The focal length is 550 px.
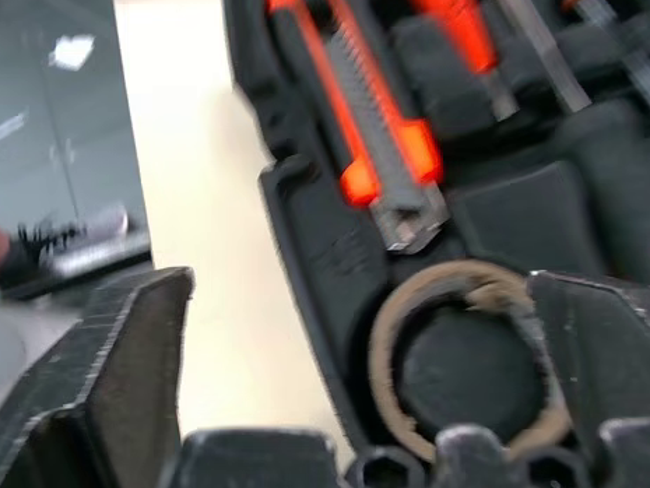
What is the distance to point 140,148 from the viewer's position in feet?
0.711

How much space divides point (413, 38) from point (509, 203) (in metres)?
0.073

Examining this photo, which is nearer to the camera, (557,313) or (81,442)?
(81,442)

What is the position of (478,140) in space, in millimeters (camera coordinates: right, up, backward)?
(49, 33, -178)

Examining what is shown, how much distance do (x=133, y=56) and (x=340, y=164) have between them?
0.416 feet

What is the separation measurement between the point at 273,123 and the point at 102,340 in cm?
12.4

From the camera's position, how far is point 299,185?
168 millimetres

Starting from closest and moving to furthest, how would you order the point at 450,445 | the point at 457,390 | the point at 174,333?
the point at 450,445 → the point at 174,333 → the point at 457,390

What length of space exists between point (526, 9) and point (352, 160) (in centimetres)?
8.4

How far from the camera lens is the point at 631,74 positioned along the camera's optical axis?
0.172m

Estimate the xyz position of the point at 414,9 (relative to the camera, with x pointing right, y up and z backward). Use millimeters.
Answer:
(34, 90, -215)

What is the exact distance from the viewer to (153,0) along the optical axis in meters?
0.262

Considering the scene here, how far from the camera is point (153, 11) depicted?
0.258 meters

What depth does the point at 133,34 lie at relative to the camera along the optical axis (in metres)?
0.253

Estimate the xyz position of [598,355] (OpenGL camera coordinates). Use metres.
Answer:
(0.039, -0.016, -0.077)

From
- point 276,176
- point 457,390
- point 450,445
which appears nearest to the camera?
point 450,445

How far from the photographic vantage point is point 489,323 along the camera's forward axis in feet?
0.471

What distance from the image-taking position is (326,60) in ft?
0.644

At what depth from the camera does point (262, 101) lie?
0.607ft

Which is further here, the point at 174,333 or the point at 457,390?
the point at 457,390

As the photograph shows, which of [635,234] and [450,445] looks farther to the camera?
[635,234]

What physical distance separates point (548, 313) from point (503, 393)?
0.148 ft

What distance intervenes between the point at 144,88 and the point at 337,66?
8.9 centimetres
